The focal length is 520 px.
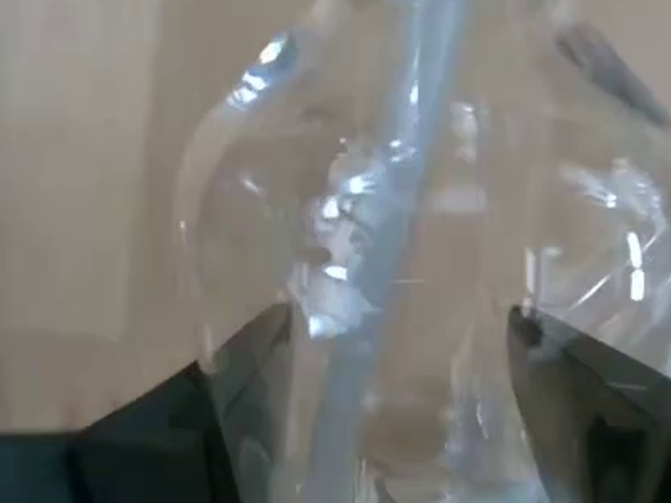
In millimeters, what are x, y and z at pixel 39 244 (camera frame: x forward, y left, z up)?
(163, 93, 2)

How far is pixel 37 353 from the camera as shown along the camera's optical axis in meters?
0.164

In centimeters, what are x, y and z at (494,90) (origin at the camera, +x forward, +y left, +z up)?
(17.5, -5.5, 5.5)

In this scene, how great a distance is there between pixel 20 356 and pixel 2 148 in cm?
6.5

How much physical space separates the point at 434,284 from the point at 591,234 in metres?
0.061

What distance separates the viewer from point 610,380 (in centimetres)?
7.2

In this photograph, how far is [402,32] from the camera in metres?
0.170

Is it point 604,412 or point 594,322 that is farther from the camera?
point 594,322

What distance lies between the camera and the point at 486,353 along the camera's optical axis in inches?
7.10

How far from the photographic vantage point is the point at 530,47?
6.93 inches

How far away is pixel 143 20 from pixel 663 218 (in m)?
0.193

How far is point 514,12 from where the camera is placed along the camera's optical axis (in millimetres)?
175

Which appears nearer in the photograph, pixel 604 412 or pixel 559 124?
pixel 604 412

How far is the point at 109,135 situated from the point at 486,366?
148 mm

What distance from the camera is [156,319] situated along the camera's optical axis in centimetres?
16.7

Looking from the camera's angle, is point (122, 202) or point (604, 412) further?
point (122, 202)

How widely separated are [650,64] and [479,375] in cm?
12.8

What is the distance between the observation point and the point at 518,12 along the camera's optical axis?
17.5 cm

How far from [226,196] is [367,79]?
6.1 centimetres

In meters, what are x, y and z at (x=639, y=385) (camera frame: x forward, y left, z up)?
(0.070, -0.042, -0.019)

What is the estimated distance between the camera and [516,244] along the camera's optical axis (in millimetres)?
180
